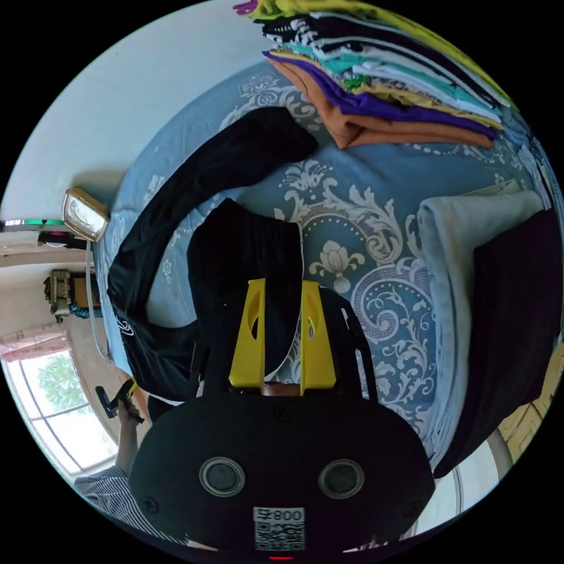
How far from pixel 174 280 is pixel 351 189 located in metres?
0.379

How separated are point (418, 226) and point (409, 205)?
0.029 metres

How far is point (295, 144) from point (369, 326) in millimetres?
270

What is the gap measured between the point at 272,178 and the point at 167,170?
36.8 centimetres

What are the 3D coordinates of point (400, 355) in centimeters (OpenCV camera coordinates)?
(15.2, 8.9, 17.4)

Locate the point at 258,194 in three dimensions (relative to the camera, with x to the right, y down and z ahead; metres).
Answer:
(-0.040, -0.143, 0.233)

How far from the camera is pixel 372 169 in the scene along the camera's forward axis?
0.170 metres

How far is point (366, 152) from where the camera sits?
0.555 feet

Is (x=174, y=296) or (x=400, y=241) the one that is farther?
(x=174, y=296)

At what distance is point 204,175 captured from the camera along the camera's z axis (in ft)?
0.802

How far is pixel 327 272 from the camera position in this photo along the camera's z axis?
0.671ft

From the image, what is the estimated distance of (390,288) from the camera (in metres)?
0.177

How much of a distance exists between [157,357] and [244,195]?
17.97 inches

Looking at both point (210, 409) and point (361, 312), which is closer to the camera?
point (210, 409)

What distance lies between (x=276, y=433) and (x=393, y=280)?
199 millimetres

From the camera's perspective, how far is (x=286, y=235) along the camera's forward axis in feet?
0.695

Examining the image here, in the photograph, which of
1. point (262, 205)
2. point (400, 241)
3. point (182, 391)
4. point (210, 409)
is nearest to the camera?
point (210, 409)

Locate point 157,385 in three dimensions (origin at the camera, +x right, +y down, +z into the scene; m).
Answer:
(-0.404, 0.312, 0.376)

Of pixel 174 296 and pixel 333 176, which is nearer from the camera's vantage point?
pixel 333 176

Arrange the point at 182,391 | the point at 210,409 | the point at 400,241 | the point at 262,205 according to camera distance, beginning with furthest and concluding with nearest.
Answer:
the point at 182,391
the point at 262,205
the point at 400,241
the point at 210,409

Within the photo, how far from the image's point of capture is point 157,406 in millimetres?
436

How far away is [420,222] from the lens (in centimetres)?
15.3

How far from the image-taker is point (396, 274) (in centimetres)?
17.3
